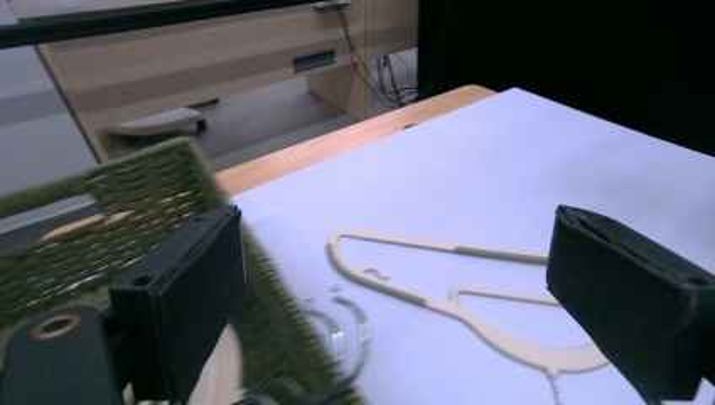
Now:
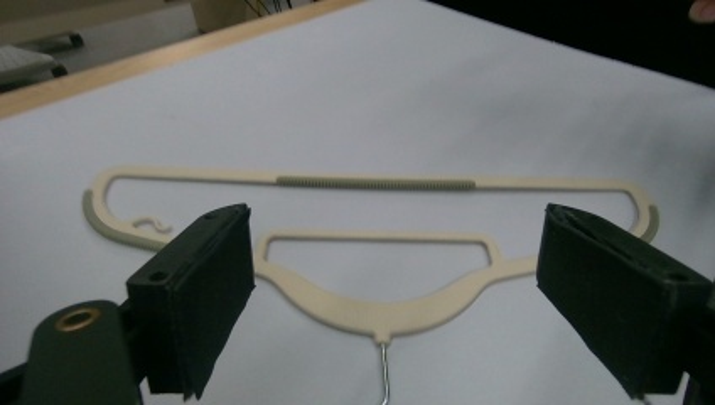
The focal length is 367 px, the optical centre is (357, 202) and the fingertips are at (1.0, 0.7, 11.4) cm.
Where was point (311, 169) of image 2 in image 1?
[477, 242]
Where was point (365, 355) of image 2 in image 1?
[540, 383]
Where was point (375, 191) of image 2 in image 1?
[528, 264]
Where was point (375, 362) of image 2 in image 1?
[549, 389]
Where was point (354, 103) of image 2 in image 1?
[500, 188]
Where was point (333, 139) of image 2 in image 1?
[489, 219]
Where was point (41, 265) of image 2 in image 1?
[313, 293]
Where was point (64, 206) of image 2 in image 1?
[315, 253]
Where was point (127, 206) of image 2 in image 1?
[354, 258]
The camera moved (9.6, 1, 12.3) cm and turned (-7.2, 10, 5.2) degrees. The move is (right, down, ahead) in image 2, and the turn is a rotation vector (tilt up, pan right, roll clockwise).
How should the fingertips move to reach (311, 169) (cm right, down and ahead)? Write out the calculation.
In image 1: (477, 242)
Lens distortion: small
Without the rotation = (477, 242) rotated by (7.2, -10, -5.2) degrees = (410, 187)
Shift in x = 410 - 311 = 99 px
Pixels from centre = 410 - 357 = 53 px
Depth = (focal length × move right - pixels from centre × move ahead) / shift = (367 × 9.6 - 53 × 12.3) / 99 = (3523.2 - 651.9) / 99 = 2871.3 / 99 = 29.0 cm
Right of the camera = (x - centre x) × depth / focal length = (311 - 357) × 29.0 / 367 = -3.6 cm
Down from the camera = (y - centre y) × depth / focal length = (169 - 202) × 29.0 / 367 = -2.6 cm
From the fingertips = (right, down, depth) - fingertips = (-3.6, -2.6, 29.0) - (1.0, 0.7, 11.4) = (-4.6, -3.3, 17.6) cm
Would closing now pinch that exact spot? no
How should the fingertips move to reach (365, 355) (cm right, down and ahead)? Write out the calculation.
In image 1: (540, 383)
Lens distortion: small
Without the rotation = (540, 383) rotated by (7.2, -10, -5.2) degrees = (471, 306)
Shift in x = 471 - 365 = 106 px
Pixels from centre = 471 - 357 = 114 px
Depth = (focal length × move right - pixels from centre × move ahead) / shift = (367 × 9.6 - 114 × 12.3) / 106 = (3523.2 - 1402.2) / 106 = 2121 / 106 = 20.0 cm
Right of the camera = (x - centre x) × depth / focal length = (365 - 357) × 20.0 / 367 = 0.4 cm
Down from the camera = (y - centre y) × depth / focal length = (355 - 202) × 20.0 / 367 = 8.3 cm
From the fingertips = (right, down, depth) - fingertips = (0.4, 8.3, 20.0) - (1.0, 0.7, 11.4) = (-0.6, 7.6, 8.6) cm
Would closing now pinch that exact spot? no
